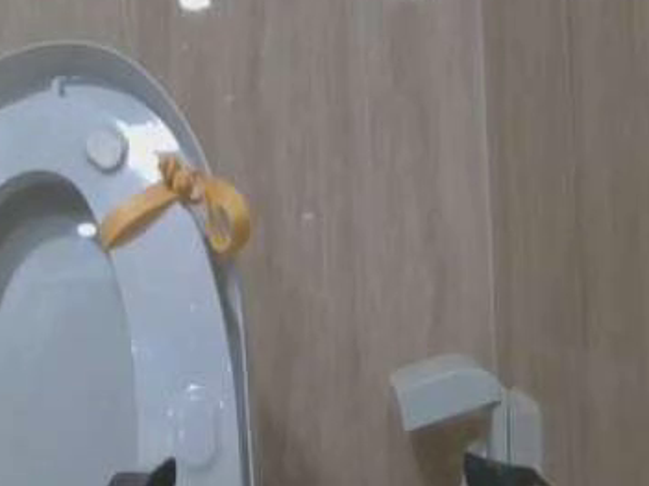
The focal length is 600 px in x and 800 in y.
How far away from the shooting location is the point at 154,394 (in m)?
0.454

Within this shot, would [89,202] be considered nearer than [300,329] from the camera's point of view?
Yes

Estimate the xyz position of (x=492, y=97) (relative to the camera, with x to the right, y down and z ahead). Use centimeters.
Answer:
(21.9, -14.2, 80.7)

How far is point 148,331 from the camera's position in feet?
1.542

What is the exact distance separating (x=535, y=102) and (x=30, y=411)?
0.610 m

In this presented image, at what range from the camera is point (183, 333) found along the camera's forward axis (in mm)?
466

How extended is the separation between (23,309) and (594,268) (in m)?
0.548

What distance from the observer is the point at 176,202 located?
19.62 inches

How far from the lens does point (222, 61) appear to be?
816mm

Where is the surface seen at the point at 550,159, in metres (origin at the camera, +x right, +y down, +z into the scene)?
(0.258, -0.070, 0.705)

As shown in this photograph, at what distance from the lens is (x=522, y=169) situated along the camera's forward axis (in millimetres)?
761

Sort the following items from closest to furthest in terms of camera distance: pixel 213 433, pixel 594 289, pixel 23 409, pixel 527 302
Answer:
pixel 213 433
pixel 23 409
pixel 594 289
pixel 527 302

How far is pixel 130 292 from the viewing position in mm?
479

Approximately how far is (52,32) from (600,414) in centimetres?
76.3

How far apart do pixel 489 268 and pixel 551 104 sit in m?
0.173

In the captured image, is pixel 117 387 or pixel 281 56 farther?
pixel 281 56

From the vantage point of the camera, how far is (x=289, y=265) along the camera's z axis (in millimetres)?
785

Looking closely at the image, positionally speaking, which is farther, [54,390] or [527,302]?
[527,302]

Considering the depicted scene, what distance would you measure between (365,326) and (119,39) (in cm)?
44.2

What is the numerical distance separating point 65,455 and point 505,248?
0.555 metres

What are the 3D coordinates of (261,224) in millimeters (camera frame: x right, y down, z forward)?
(-84, -17, 791)

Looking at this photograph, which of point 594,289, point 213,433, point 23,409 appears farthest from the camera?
point 594,289

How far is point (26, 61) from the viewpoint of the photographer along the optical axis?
0.574 metres
